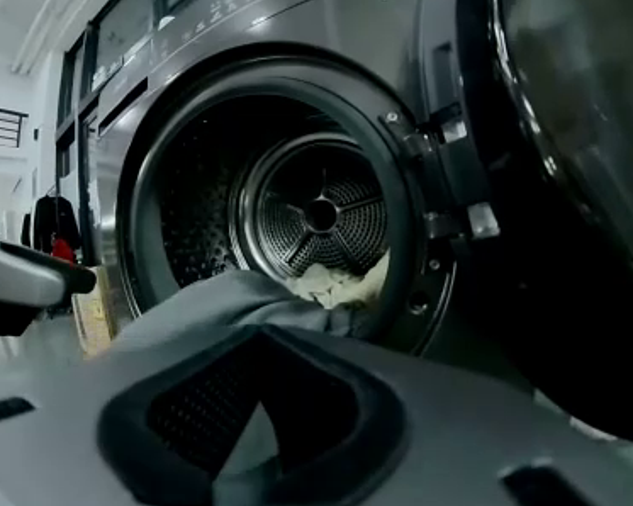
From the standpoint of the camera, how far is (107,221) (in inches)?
14.05

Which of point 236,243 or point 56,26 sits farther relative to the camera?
point 56,26

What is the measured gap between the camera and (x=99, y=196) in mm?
359

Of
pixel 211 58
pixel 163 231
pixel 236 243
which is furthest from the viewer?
pixel 236 243

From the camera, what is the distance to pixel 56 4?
4.603 ft

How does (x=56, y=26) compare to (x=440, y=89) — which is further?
(x=56, y=26)

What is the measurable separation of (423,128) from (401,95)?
0.173 ft

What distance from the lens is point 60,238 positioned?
196.7 cm

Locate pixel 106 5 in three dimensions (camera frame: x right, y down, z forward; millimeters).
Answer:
(-3043, -3667, 1855)

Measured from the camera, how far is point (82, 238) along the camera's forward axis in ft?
7.36

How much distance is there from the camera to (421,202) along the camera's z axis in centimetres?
23.1

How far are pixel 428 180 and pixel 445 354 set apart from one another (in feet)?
0.53

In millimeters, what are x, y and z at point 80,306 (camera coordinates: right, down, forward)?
(-1175, 343, 987)

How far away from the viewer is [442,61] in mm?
147

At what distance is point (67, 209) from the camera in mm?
2067

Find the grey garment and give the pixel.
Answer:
[209, 311]

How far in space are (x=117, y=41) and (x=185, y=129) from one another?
3.75 metres

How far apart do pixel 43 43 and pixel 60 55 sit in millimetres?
449
